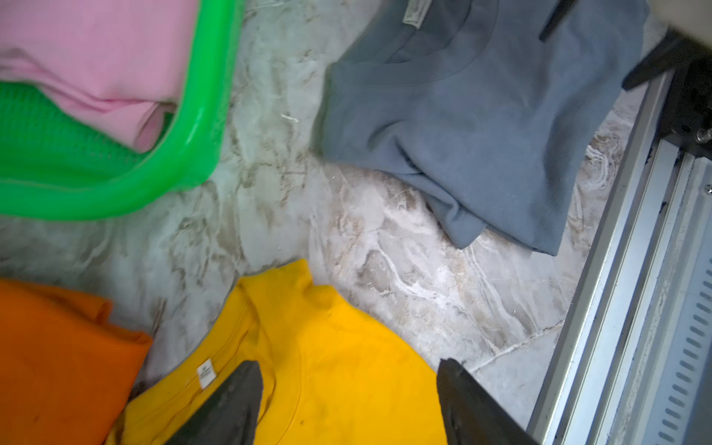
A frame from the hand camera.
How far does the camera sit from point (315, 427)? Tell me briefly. Looking through the camera, point (315, 427) is about 184 mm away.
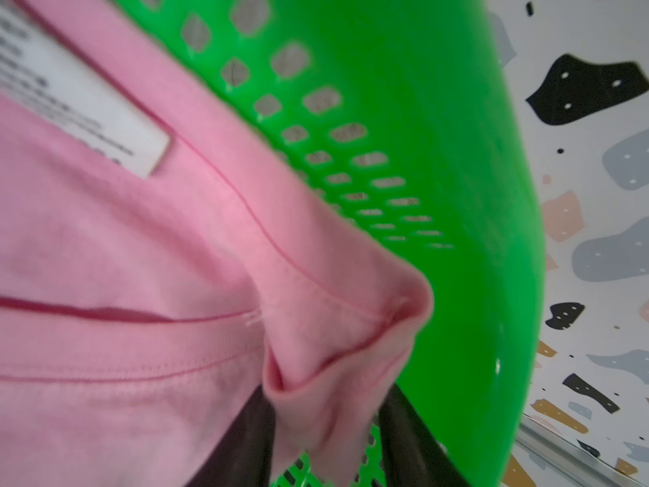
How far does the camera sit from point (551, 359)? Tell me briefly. Looking through the camera, point (551, 359) is about 264 mm away.
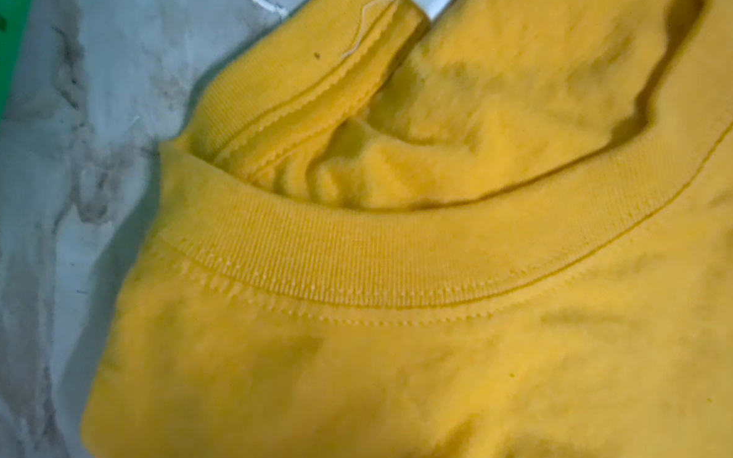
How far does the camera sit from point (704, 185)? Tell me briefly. Looking through the camera, point (704, 185) is about 125 mm away.
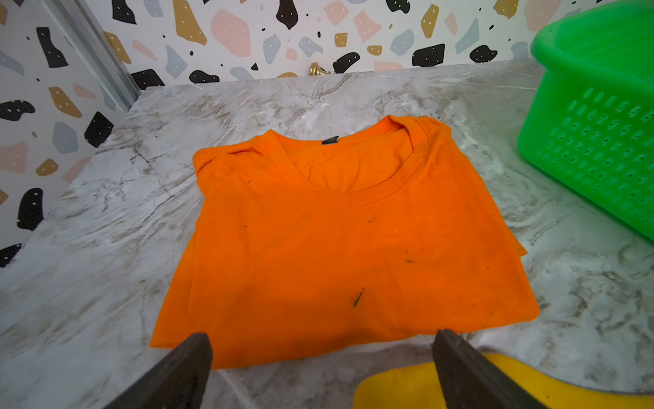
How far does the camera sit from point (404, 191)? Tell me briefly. Looking through the camera, point (404, 191) is about 203 mm away.
